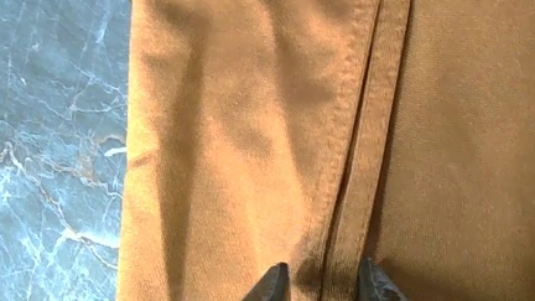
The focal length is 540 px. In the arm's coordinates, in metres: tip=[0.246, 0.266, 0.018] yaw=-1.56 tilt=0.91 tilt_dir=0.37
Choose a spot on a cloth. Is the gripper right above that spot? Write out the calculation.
Cloth: at (415, 78)
Where the gripper would land: (327, 275)
Gap right in the image ~ 0.025 m
Gap up in the image ~ 0.053 m
Image right, in the arm's axes = (cos(yaw), sin(yaw)) = (cos(-1.56), sin(-1.56)) = (0.011, -1.000)
Image up, in the arm's axes = (-sin(yaw), cos(yaw)) = (1.000, 0.011)
Move = gap right * image right + gap up * image up = 0.025 * (0.011, -1.000) + 0.053 * (1.000, 0.011) = (0.053, -0.024) m
Target = tip + move = (0.246, 0.266) + (0.053, -0.024) = (0.299, 0.242) m
Distance to move = sqrt(0.053**2 + (-0.024)**2) = 0.058 m
Lined up (within 0.02 m)? 0.058 >= 0.02, so no
